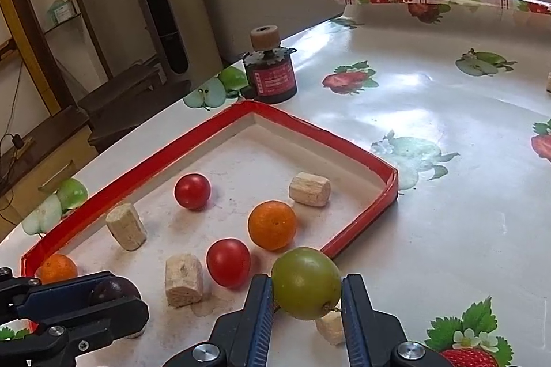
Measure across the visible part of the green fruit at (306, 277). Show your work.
Real size ≈ 2.7 cm
Endpoints: (306, 247), (306, 320)
Apparent size = 320 - 247 = 73 px
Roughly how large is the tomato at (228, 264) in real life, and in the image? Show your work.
Real size ≈ 3.4 cm
Endpoints: (228, 238), (228, 287)
Apparent size = 287 - 238 = 49 px
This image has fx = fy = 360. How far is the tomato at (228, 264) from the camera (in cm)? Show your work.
Depth = focal length × real size / apparent size = 360 × 3.4 / 49 = 25.0 cm
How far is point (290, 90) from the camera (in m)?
0.422
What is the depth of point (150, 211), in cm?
31.7
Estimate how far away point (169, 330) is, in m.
0.225
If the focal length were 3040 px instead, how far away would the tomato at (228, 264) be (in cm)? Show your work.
Depth = focal length × real size / apparent size = 3040 × 3.4 / 49 = 210.9 cm
